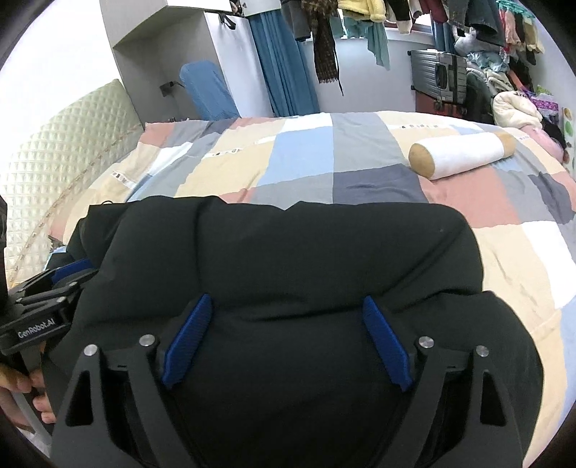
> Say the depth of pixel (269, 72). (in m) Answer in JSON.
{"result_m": 1.594}
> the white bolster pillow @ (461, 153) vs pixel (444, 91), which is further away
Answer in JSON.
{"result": "pixel (444, 91)"}
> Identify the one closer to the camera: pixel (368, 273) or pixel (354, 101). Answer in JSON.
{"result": "pixel (368, 273)"}
